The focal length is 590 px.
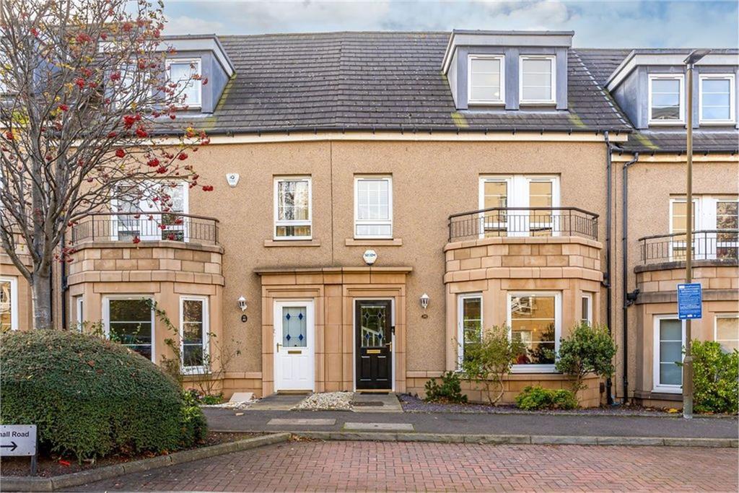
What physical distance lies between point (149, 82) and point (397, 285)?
24.0ft

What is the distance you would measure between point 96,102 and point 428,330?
8598 mm

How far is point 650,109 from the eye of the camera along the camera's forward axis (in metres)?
15.6

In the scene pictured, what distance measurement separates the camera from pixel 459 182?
565 inches

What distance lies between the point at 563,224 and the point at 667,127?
4.40 metres

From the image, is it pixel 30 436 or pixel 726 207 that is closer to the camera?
pixel 30 436

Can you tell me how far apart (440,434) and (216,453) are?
12.0 ft

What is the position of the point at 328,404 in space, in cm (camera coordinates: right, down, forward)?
(-85, 330, 1231)

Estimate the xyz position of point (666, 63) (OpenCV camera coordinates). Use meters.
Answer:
(7.77, -4.78, 15.41)

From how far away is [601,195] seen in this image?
47.5 ft

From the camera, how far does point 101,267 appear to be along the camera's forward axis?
13.2 metres

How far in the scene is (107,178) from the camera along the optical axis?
9.12 metres

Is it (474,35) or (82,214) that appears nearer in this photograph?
(82,214)

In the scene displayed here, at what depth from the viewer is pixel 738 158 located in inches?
573

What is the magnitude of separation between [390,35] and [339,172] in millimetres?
6583

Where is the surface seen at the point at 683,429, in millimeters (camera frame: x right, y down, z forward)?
(5684, 3309, 10680)

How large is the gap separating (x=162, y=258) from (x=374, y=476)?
304 inches

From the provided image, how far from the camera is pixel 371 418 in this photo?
11125 mm

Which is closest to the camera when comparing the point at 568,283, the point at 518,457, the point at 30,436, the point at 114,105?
the point at 30,436

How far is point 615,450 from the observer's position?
9.41 metres

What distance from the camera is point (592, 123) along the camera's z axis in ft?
48.3

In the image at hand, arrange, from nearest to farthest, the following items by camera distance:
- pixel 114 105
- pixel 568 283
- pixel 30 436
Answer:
pixel 30 436, pixel 114 105, pixel 568 283
